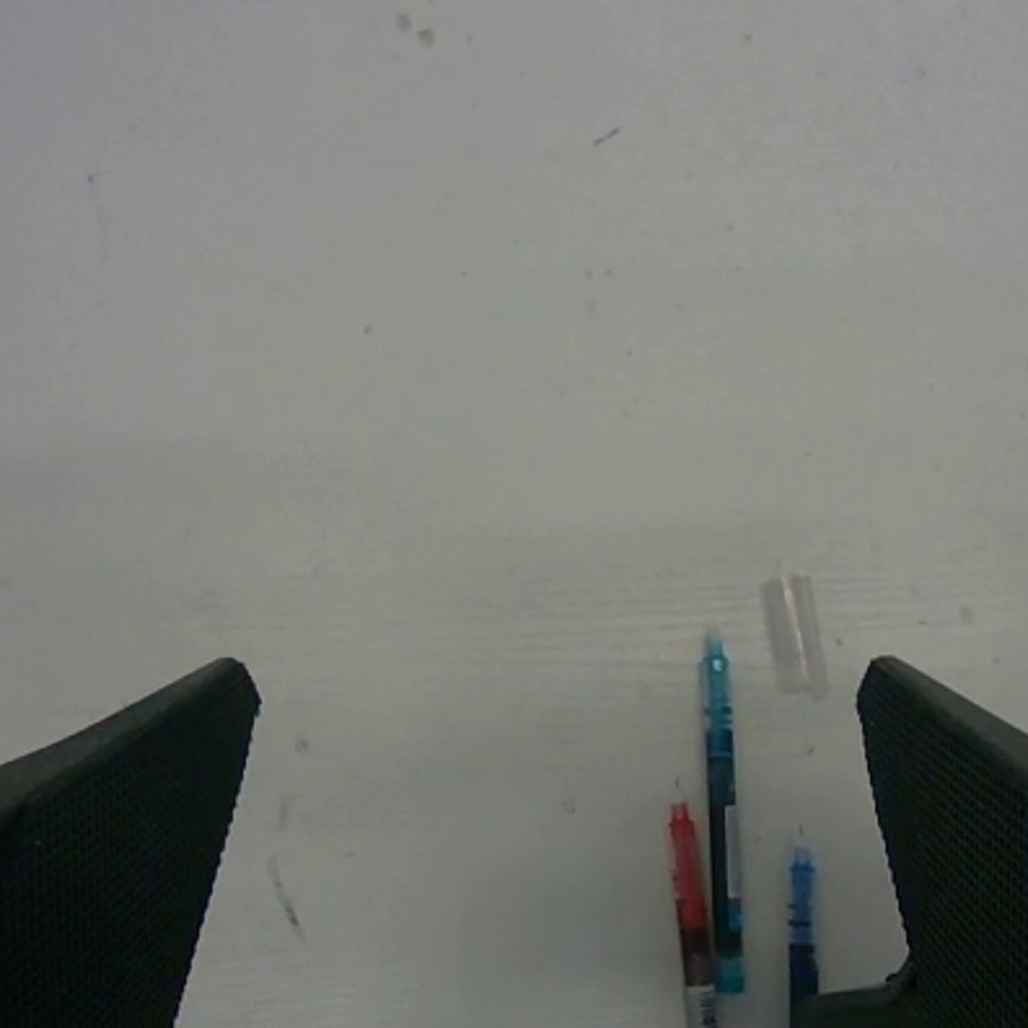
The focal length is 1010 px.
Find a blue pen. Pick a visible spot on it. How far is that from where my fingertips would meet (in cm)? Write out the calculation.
Where the fingertips would meet: pixel (545, 734), depth ≈ 14.8 cm
Blue pen: pixel (721, 715), depth ≈ 34.8 cm
Forward = object depth - fingertip depth = 34.8 - 14.8 = 20.0 cm
Right of the fingertips ≈ 4.9 cm
Down from the fingertips ≈ 2.7 cm
Straight-line distance = sqrt(forward^2 + right^2 + down^2) = sqrt(20.0^2 + 4.9^2 + 2.7^2) = 20.8 cm
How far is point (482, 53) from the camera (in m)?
0.411
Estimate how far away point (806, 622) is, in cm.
36.3
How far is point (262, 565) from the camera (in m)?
0.355
